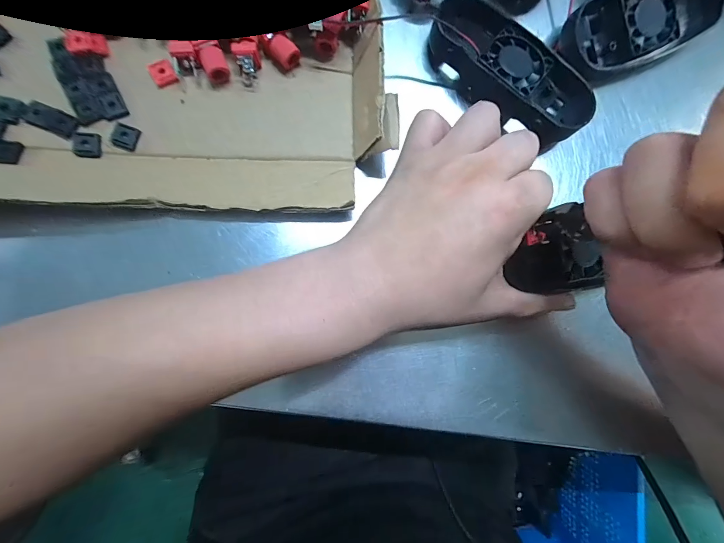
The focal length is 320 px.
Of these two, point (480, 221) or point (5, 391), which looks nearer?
point (5, 391)

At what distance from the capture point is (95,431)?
15.5cm

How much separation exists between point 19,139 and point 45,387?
0.163 metres

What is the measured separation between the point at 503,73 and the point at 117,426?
30.3 centimetres

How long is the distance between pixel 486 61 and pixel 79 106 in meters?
0.245

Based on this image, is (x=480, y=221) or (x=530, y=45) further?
(x=530, y=45)

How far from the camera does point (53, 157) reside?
18.4 centimetres

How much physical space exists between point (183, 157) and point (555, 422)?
299mm

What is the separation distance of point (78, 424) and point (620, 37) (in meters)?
0.377

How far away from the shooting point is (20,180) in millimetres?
178

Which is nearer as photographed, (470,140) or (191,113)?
(470,140)

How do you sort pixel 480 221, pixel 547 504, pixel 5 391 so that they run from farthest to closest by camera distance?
pixel 547 504
pixel 480 221
pixel 5 391

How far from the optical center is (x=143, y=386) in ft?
0.646

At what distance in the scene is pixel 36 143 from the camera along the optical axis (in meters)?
0.185

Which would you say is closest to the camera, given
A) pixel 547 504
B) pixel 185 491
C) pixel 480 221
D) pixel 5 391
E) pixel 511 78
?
pixel 5 391

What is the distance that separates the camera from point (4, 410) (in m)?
0.083

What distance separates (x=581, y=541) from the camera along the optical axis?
0.843m

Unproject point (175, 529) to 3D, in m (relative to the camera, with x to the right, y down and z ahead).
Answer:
(-0.224, 0.310, 0.384)

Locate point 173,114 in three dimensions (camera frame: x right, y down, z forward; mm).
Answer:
(-116, -96, 196)

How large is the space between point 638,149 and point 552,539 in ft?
4.011

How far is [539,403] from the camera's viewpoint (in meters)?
0.228

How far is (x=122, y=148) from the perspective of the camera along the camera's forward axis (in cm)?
19.1

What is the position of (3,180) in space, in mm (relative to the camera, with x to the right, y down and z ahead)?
(-198, -50, 176)
